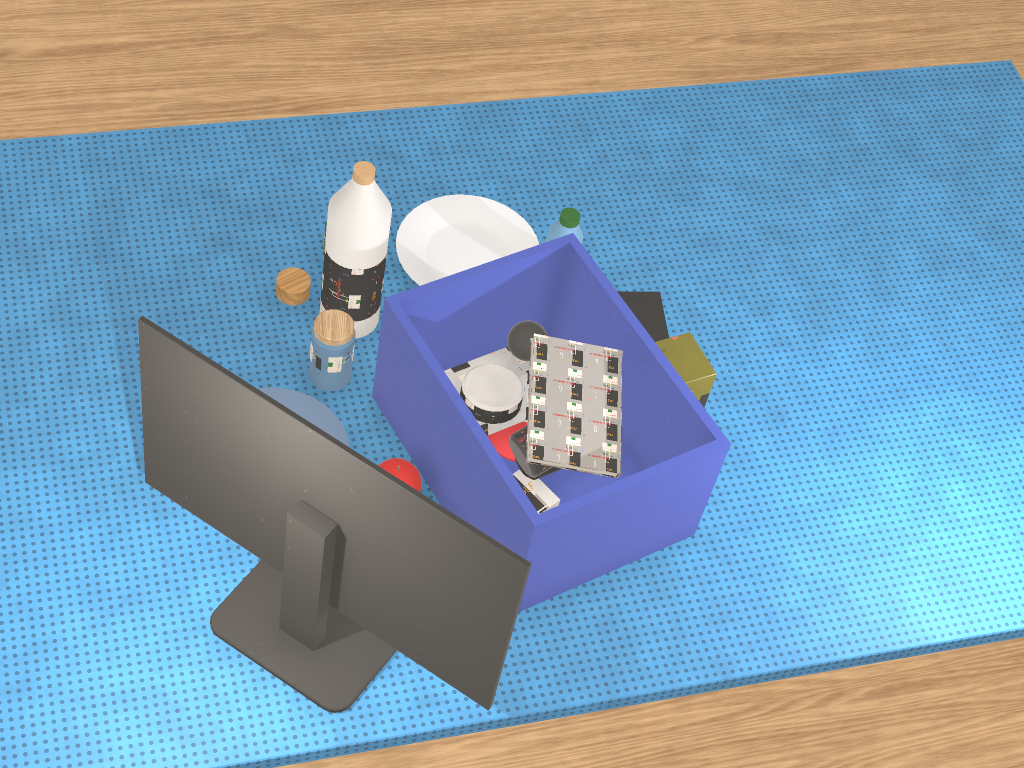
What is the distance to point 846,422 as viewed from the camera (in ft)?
8.699

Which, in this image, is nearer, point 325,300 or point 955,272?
point 325,300

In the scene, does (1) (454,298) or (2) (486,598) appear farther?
(1) (454,298)

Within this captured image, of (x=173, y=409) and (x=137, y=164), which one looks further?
(x=137, y=164)

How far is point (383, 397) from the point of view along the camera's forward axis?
8.265 ft

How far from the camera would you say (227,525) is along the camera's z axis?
225.7 cm

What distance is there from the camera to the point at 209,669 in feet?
7.421

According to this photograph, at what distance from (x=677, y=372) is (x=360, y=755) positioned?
1199 millimetres

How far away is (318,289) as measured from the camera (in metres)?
2.667

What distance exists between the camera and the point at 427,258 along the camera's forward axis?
107.45 inches

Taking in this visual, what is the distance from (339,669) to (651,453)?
539mm

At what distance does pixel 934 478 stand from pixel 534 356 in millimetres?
660

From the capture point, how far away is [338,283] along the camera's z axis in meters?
2.527

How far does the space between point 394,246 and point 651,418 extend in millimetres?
535

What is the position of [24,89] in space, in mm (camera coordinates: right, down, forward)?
(-1128, -681, 4122)

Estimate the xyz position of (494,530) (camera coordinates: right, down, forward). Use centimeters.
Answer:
(-2.3, 19.1, 231.9)

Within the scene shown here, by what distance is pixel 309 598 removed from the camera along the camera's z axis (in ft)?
7.207
